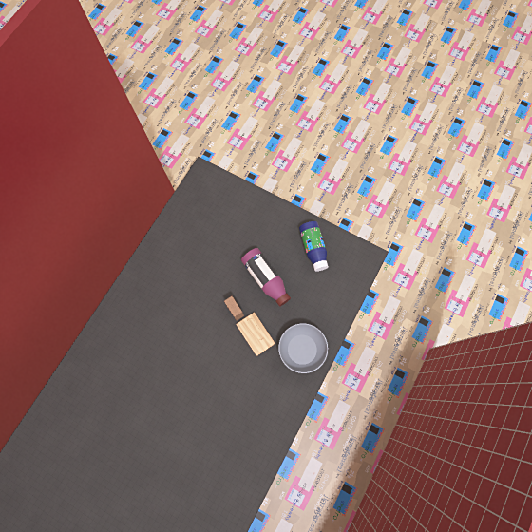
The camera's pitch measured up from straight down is 16 deg.
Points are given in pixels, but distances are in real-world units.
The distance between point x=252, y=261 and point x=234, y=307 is 107mm.
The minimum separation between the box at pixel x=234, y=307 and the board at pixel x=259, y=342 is 6mm.
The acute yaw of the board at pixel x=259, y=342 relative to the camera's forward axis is 30 deg.
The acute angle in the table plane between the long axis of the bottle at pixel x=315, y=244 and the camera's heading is 10 deg.
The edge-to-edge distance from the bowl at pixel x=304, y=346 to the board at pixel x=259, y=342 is 18mm.
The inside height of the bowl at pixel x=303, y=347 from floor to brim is 35mm.
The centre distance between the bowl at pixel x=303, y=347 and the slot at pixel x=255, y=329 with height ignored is 107mm.
